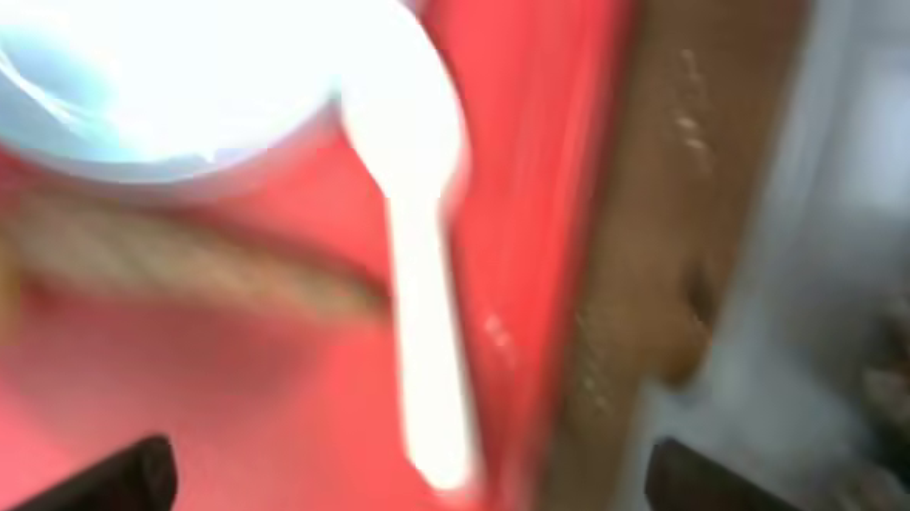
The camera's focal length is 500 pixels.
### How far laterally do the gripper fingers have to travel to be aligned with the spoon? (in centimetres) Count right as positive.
-0.4

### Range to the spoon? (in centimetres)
16.5

